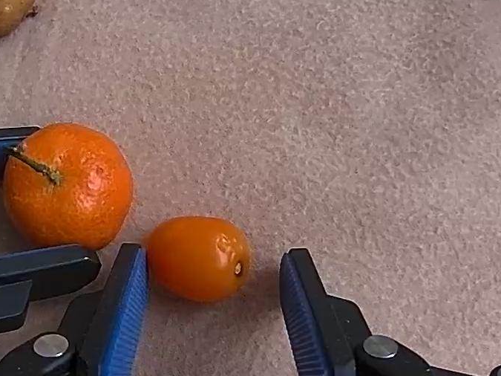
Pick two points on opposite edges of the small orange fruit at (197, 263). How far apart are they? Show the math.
True size ≈ 2.3 cm
Edges: (197, 215), (197, 303)
Size in the image = 303 − 215 = 88 px
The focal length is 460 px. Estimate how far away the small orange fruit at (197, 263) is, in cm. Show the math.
Distance from the camera = focal length × true size ÷ size in the image = 460 × 2.3 ÷ 88 = 12.0 cm
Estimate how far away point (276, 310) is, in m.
0.124
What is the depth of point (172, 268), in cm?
11.5
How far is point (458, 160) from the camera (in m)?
0.135
